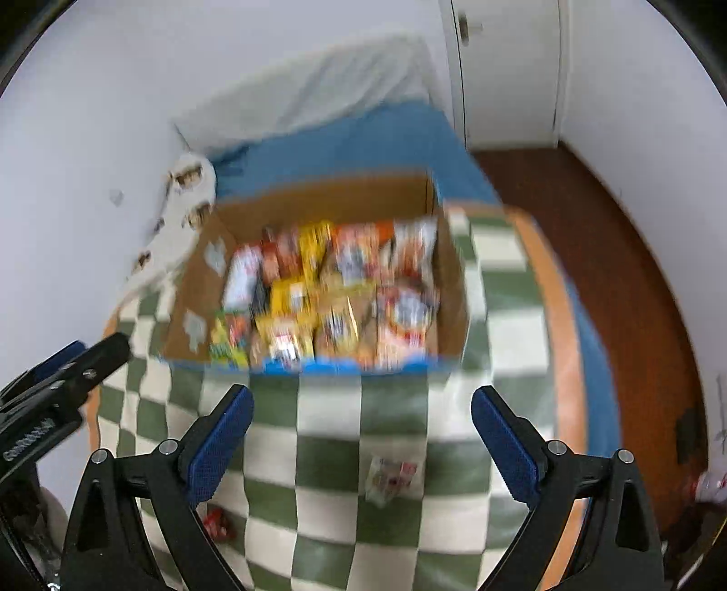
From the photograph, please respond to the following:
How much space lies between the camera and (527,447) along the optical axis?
66mm

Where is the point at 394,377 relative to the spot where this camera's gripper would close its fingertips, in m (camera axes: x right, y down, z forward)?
(0.037, 0.047, 0.203)

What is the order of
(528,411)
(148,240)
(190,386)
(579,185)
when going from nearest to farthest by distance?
(528,411) → (190,386) → (148,240) → (579,185)

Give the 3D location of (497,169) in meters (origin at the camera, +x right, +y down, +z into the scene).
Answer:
(0.903, -0.934, 1.558)

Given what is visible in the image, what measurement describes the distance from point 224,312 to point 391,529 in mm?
381

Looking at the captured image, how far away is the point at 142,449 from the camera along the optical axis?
33.2 cm

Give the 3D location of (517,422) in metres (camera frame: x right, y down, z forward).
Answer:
(0.052, 0.039, 0.079)

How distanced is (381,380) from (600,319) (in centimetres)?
129.0

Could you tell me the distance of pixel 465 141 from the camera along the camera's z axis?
167.3 centimetres

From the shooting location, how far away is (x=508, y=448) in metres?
0.075

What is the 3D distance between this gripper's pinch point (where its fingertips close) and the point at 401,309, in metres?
0.204

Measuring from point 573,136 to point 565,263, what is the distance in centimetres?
122.5

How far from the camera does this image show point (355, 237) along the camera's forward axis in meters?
0.346

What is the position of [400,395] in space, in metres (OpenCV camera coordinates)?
(0.045, 0.105, 0.324)

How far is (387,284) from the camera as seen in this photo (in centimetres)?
33.4

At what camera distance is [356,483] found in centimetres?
29.3

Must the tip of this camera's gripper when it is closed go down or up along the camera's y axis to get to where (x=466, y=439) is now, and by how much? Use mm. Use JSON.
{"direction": "down", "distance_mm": 118}

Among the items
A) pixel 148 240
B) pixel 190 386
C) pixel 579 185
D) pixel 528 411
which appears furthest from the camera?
pixel 579 185

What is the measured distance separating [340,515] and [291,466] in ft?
0.298

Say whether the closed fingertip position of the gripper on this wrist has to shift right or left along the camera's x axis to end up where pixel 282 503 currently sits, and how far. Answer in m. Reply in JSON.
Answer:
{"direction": "left", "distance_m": 0.108}

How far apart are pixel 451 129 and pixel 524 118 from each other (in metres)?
0.992

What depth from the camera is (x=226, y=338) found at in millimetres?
355

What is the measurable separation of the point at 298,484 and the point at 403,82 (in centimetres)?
182.0

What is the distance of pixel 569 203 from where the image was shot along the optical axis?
4.324 feet

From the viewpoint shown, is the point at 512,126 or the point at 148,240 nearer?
the point at 148,240

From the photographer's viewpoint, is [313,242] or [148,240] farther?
[148,240]

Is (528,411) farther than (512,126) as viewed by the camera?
No
